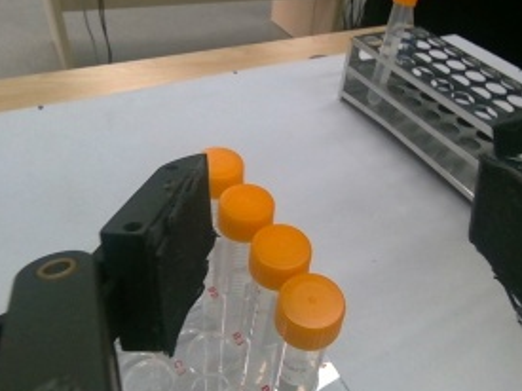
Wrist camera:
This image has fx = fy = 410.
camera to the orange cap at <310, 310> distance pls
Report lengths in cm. 11.9cm
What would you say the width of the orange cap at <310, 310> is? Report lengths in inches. 0.8in
